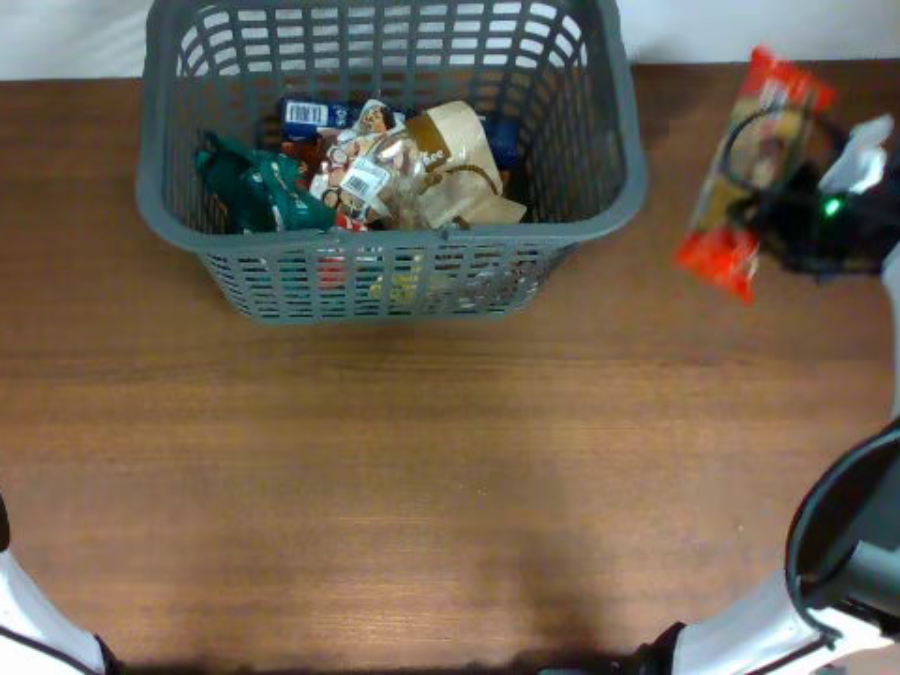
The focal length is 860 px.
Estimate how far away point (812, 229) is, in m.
0.716
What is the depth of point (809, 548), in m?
0.505
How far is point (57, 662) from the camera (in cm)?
62.4
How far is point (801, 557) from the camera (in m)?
0.509
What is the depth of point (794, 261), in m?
0.773
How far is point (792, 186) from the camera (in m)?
0.731
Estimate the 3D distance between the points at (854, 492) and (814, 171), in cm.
36.3
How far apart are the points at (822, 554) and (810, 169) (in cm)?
38.5
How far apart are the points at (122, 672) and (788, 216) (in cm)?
68.0
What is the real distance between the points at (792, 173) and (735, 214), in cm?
9.0
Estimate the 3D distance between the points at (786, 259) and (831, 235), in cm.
7.3
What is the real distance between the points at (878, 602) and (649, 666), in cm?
25.3
